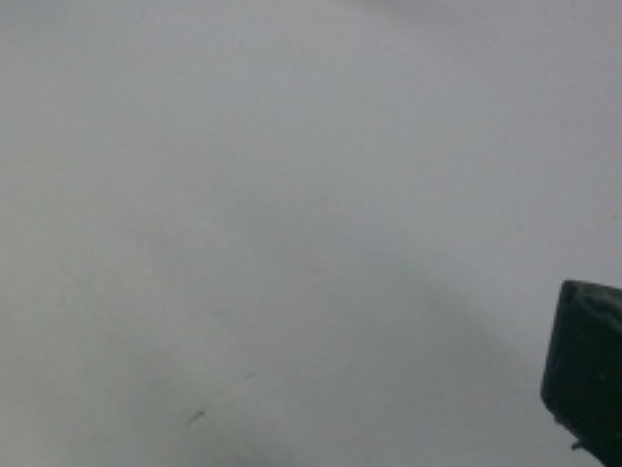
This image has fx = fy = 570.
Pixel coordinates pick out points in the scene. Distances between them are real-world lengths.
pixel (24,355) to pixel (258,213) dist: 86 millimetres
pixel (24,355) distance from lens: 158 millimetres
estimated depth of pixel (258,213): 191 millimetres
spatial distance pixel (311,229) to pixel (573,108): 109 millimetres
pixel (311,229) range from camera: 189 millimetres
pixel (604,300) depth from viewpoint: 86 millimetres
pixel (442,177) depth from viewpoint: 204 millimetres
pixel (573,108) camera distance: 225 millimetres
